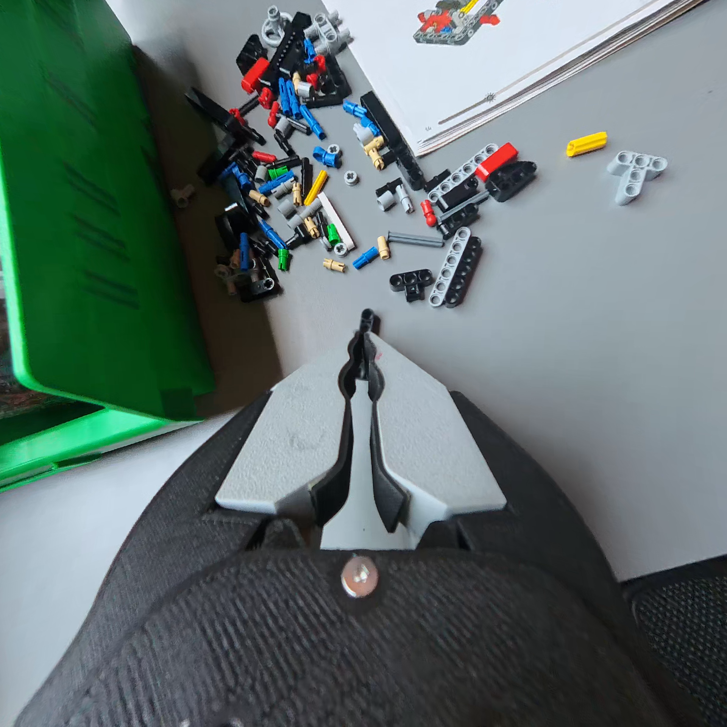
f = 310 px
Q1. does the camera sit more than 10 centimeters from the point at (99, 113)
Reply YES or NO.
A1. YES

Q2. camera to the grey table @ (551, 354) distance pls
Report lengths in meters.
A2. 0.159 meters

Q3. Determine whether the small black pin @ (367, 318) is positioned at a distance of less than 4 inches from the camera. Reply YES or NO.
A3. NO

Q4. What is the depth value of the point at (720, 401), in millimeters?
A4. 146 millimeters

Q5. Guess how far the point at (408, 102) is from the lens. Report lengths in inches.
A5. 7.2 inches

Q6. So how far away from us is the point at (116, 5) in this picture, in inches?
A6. 8.9 inches

